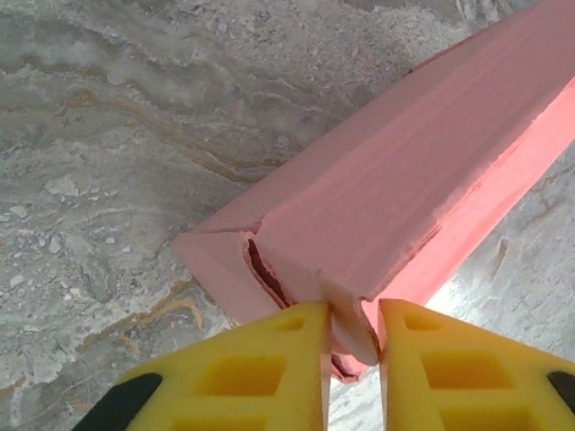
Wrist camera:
- What is the lateral distance, with direction, from the gripper tips to the box at [438, 159]?
[A] 2.0 cm left
[B] 2.0 cm right
- [B] 2.0 cm right
- How much does the wrist need to advance for the fingertips to be even with the box at [438, 159]?
[A] 5.7 cm
[B] 3.4 cm
[C] 9.8 cm
- [B] 3.4 cm
- how far is the box at [438, 159] off the gripper line vertically in the hand cam
(in centimeters)
- 2.0 cm up
